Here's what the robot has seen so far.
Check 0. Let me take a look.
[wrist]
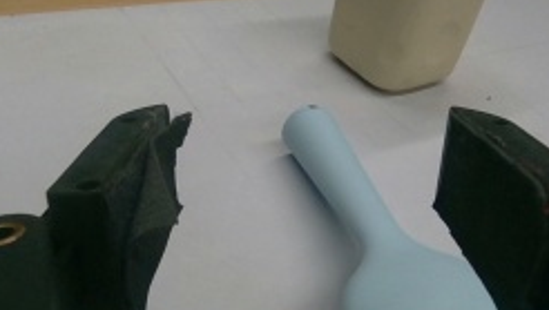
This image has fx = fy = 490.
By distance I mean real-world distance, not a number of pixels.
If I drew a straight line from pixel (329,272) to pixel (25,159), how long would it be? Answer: 16.3 centimetres or so.
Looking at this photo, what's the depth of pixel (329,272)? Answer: The depth is 21.9 centimetres.
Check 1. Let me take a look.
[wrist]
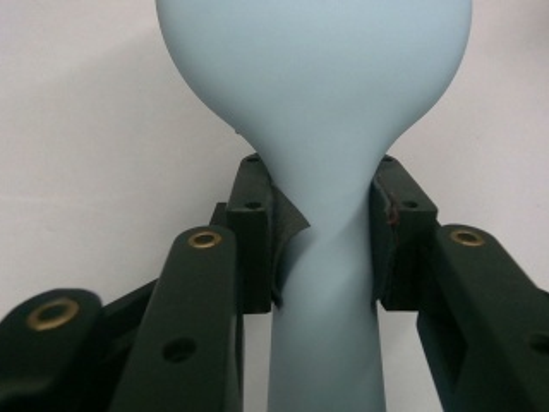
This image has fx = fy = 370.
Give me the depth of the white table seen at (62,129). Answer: Roughly 17.1 centimetres from the viewpoint.
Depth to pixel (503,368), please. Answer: Approximately 4.7 centimetres.
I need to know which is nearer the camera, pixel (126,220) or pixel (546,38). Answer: Looks like pixel (126,220).
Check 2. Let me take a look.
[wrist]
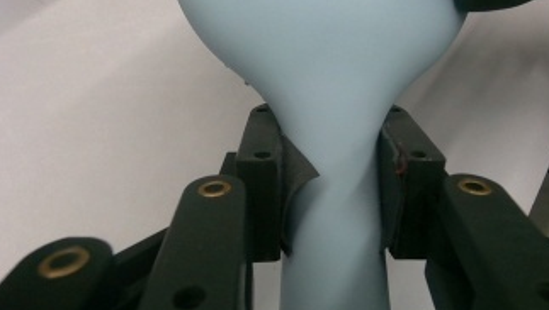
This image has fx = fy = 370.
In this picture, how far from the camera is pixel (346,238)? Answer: 9.1 centimetres or so.
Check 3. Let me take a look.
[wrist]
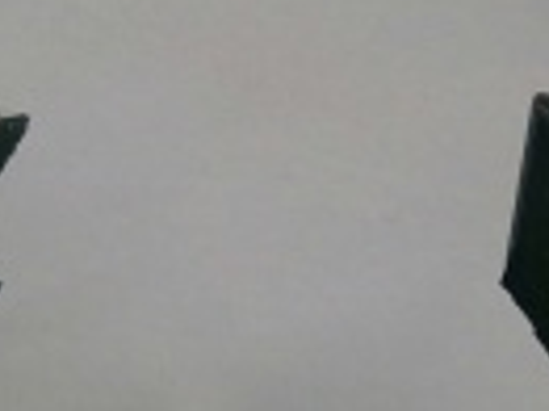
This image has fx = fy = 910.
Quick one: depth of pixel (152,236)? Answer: The camera is 18.9 centimetres from pixel (152,236).
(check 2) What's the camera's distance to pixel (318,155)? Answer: Close to 9.7 centimetres.
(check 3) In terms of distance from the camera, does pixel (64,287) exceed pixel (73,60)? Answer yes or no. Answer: No
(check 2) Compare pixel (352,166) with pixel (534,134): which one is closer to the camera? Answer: Pixel (352,166), it seems.
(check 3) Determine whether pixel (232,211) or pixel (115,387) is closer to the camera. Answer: Should be pixel (115,387).
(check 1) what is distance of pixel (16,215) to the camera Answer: 15.3 centimetres or so.
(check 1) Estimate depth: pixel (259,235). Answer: Approximately 8.2 centimetres.
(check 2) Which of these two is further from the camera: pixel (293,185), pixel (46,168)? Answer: The more distant is pixel (46,168).
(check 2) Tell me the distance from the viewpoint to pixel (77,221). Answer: It's 15.9 centimetres away.
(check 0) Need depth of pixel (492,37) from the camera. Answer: Depth: 46.2 centimetres.
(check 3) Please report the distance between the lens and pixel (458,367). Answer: It's 18.2 centimetres away.
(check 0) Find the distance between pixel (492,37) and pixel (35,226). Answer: Close to 47.4 centimetres.
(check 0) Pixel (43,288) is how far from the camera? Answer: It's about 6.2 centimetres away.
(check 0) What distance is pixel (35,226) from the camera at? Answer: Roughly 7.5 centimetres.
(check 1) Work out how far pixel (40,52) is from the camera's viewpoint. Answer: The depth is 18.8 centimetres.
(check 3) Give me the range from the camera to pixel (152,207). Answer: Its depth is about 19.4 centimetres.
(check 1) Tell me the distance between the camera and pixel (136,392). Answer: It's about 4.5 centimetres away.
